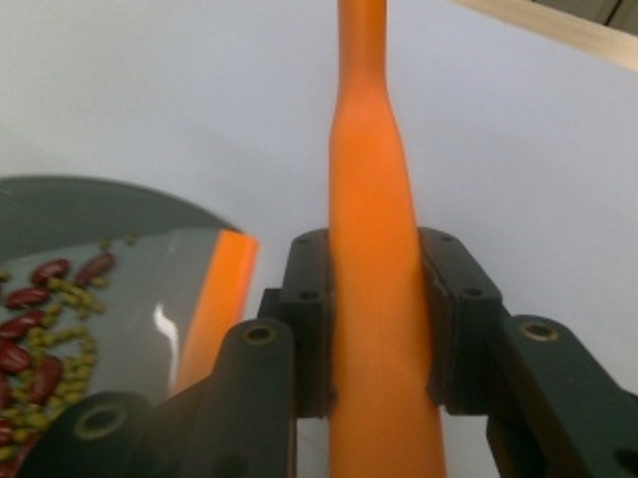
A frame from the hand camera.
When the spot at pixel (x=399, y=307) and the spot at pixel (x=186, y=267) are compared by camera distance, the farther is the spot at pixel (x=186, y=267).
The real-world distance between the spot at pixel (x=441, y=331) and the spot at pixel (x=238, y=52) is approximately 265mm.
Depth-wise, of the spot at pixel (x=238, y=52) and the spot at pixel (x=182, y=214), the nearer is the spot at pixel (x=182, y=214).
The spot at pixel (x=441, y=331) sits 81mm from the camera.
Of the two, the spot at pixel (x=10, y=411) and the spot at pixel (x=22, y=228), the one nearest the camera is the spot at pixel (x=10, y=411).
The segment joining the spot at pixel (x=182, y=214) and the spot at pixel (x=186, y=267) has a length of 31mm.
